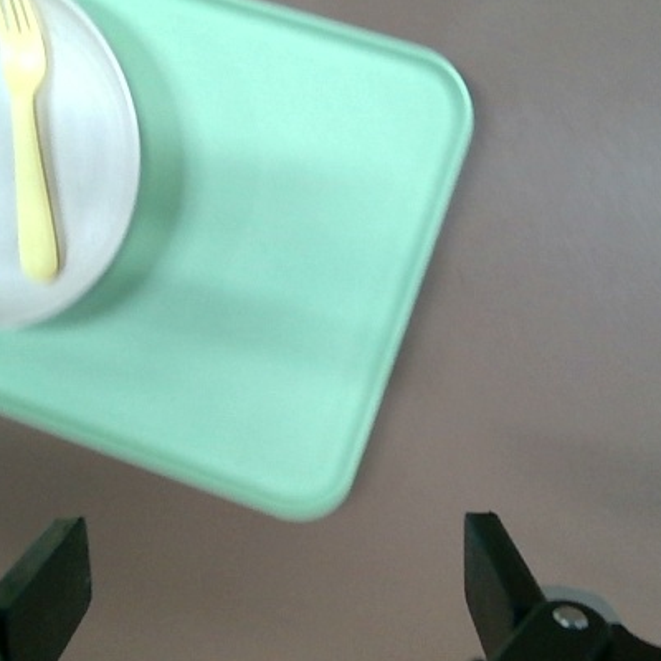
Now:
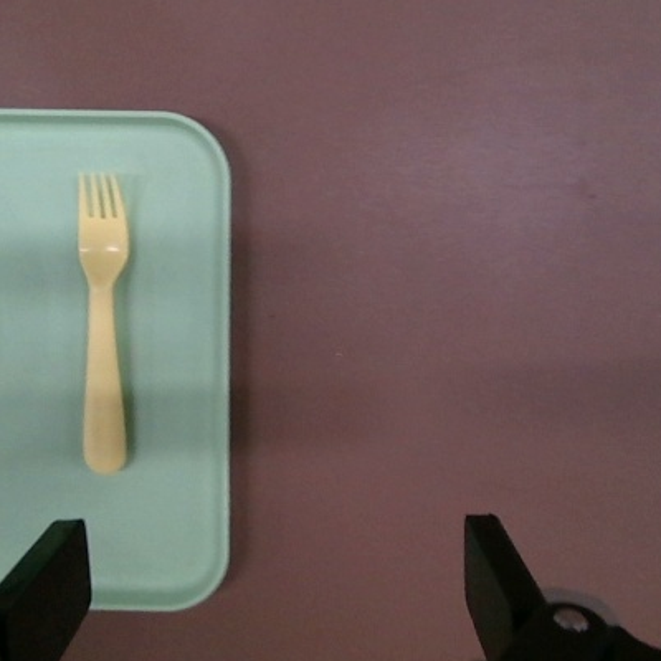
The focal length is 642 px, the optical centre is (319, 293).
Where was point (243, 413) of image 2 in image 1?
[403, 360]
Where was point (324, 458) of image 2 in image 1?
[466, 425]
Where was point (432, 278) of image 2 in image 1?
[630, 286]
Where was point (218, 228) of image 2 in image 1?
[438, 178]
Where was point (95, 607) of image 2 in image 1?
[213, 491]
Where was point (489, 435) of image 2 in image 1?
[633, 453]
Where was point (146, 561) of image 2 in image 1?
[270, 465]
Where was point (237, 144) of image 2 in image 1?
[481, 101]
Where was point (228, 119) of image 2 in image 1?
[481, 75]
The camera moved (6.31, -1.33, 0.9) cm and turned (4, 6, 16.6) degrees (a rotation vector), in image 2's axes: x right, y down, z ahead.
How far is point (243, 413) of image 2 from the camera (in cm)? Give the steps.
Match in image 1: (403, 360)
Lens distortion: small
Without the rotation = (403, 360) rotated by (-4, -6, -16.6) degrees = (359, 387)
Disparity in x = 359 − 243 = 116 px
Pixels from centre = 359 − 319 = 40 px
Depth = (focal length × move right − pixels from centre × move ahead) / disparity = (642 × 6.31 − 40 × 0.9) / 116 = (4051.02 − 36) / 116 = 4015.02 / 116 = 34.6 cm
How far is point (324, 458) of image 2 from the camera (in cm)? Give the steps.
Match in image 1: (466, 425)
Lens distortion: small
Without the rotation = (466, 425) rotated by (-4, -6, -16.6) degrees = (437, 431)
Disparity in x = 437 − 324 = 113 px
Pixels from centre = 437 − 319 = 118 px
Depth = (focal length × move right − pixels from centre × move ahead) / disparity = (642 × 6.31 − 118 × 0.9) / 113 = (4051.02 − 106.2) / 113 = 3944.82 / 113 = 34.9 cm
